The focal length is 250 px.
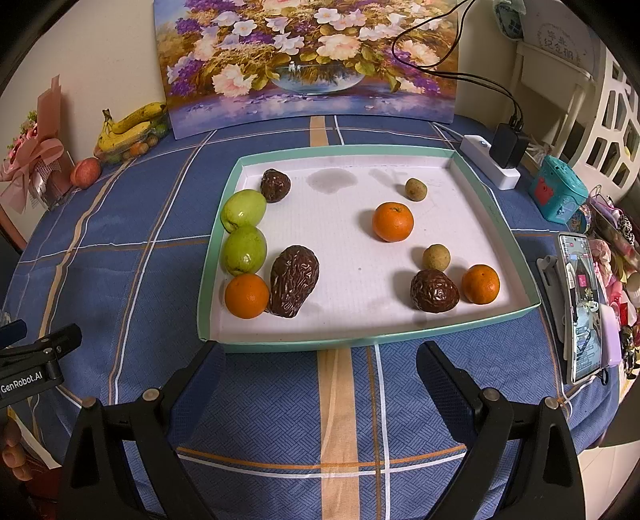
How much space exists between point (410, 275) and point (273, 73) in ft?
1.36

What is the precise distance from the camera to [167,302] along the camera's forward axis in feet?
0.67

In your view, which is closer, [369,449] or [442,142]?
[369,449]

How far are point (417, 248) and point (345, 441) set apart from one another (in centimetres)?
17.7

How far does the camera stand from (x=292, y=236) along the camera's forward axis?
9.19 inches

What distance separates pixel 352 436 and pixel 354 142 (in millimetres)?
356

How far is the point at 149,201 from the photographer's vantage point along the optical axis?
11.28 inches

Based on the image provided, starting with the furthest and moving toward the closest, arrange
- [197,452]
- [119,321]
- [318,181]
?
[318,181] > [119,321] > [197,452]

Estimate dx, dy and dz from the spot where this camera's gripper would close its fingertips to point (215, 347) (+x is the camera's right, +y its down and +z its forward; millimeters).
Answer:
(-45, -6, -35)

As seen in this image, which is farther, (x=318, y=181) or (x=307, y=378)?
(x=318, y=181)

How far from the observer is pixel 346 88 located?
13.87 inches

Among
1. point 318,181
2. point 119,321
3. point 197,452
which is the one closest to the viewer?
point 197,452

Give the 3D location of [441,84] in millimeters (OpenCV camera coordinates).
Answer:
(239, -371, 324)

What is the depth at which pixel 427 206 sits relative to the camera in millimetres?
249

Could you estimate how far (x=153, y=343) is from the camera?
0.18 m

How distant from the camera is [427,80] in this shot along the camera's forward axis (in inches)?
12.76

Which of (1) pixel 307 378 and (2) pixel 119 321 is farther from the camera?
(2) pixel 119 321

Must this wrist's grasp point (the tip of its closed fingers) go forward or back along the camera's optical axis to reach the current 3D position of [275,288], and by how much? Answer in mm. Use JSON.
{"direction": "forward", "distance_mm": 53}

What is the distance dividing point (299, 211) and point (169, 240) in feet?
0.51

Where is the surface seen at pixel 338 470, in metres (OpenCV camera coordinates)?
(0.013, 0.134, 0.129)

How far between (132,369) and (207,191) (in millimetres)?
230

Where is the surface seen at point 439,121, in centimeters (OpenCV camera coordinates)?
(24.6, -31.3, 38.5)

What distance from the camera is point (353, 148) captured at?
271mm

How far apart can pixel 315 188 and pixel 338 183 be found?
0.089ft

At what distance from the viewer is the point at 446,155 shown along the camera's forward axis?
27.1cm

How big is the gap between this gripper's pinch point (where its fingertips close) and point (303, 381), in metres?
0.06

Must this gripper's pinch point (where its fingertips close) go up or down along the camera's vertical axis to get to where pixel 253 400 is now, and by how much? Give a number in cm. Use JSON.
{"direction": "down", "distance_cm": 5.5}
